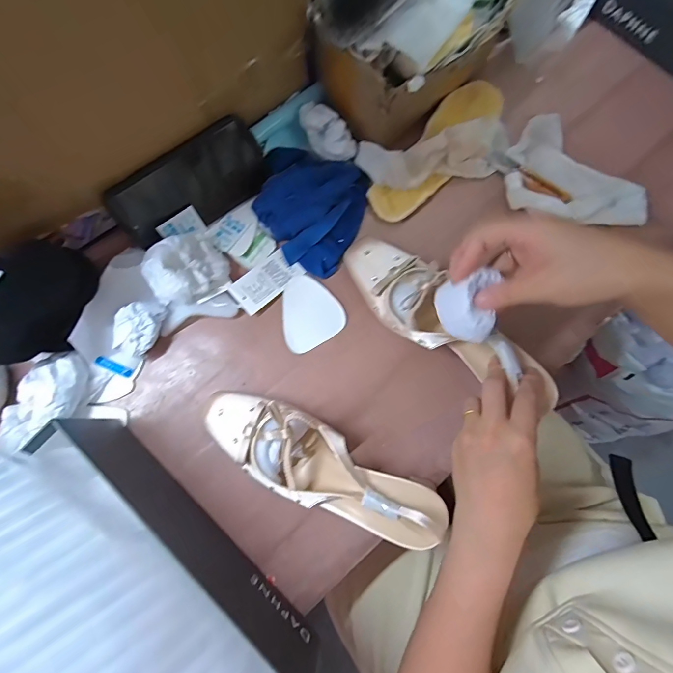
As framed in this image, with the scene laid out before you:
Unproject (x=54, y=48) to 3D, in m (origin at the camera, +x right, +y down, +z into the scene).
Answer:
(-0.251, -0.256, 0.337)

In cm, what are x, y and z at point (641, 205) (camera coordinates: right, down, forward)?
(33.2, -14.3, 41.2)

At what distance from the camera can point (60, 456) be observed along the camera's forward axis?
0.30 metres

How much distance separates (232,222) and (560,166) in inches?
15.20

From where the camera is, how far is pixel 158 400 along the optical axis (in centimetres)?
40.5

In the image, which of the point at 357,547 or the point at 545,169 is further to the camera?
the point at 545,169

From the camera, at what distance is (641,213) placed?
41.1cm

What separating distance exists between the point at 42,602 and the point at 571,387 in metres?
0.77

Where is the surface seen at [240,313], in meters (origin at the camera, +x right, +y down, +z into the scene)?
(-0.106, -0.026, 0.419)

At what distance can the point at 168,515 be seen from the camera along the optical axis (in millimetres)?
324

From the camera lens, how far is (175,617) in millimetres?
266

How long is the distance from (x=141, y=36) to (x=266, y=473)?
0.44 metres

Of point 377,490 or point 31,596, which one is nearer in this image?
point 31,596

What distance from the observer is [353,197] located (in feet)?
1.41

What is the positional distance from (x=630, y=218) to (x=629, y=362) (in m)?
0.21

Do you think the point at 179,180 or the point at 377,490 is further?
the point at 179,180

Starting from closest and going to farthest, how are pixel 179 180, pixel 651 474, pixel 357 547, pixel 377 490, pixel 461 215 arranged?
pixel 377 490 < pixel 357 547 < pixel 461 215 < pixel 179 180 < pixel 651 474

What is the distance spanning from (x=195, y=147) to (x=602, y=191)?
746 millimetres

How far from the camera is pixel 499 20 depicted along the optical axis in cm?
36.1

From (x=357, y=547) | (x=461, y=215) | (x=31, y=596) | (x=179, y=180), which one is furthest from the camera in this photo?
(x=179, y=180)

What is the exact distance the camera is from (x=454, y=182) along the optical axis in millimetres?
449

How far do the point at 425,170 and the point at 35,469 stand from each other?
0.46 m

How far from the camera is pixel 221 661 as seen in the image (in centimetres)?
26.5
